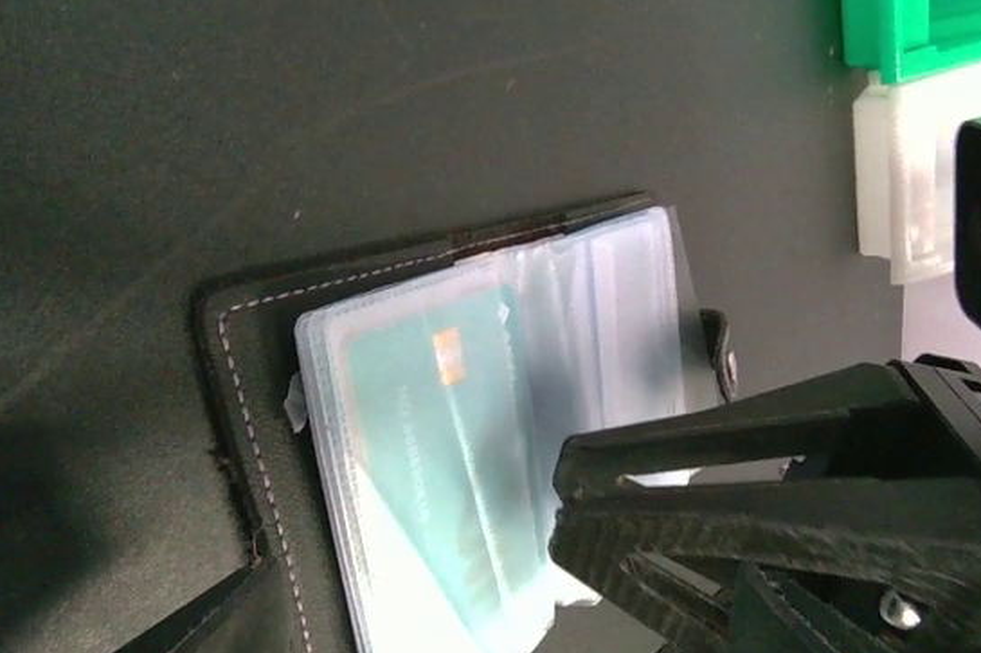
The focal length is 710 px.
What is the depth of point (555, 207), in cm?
18.6
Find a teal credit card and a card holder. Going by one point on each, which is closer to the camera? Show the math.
Teal credit card: pixel (438, 384), depth ≈ 13.8 cm
Card holder: pixel (245, 315), depth ≈ 11.6 cm
Compare the depths: 11.6 < 13.8
Answer: card holder
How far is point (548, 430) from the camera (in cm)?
17.0
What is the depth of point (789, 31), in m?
0.327
